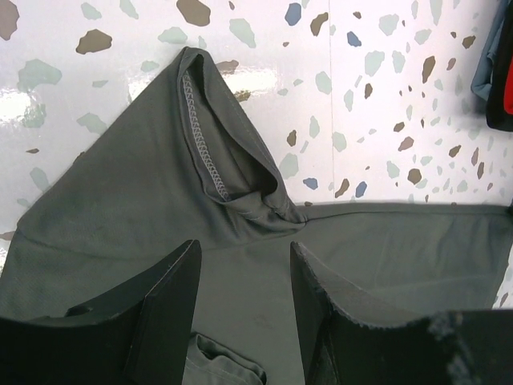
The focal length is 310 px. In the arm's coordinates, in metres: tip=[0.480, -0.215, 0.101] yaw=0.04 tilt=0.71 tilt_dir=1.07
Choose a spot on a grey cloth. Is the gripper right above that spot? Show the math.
Grey cloth: pixel (182, 168)
Spot straight below the gripper: (200, 202)
Offset right in the picture: about -0.012 m
Offset up in the picture: about 0.025 m
Picture right, in the arm's axes = (cos(yaw), sin(yaw)) = (cos(0.04), sin(0.04)) = (0.999, 0.040)
Picture up, in the arm's axes = (-sin(yaw), cos(yaw)) = (-0.040, 0.999)
Move = offset right * picture right + offset up * picture up = -0.012 * (0.999, 0.040) + 0.025 * (-0.040, 0.999) = (-0.013, 0.024) m
Target = tip + move = (0.480, -0.215) + (-0.013, 0.024) = (0.467, -0.191) m
Distance to move = sqrt((-0.013)^2 + 0.024^2) = 0.027 m
Lined up (within 0.02 m)? 0.027 >= 0.02, so no
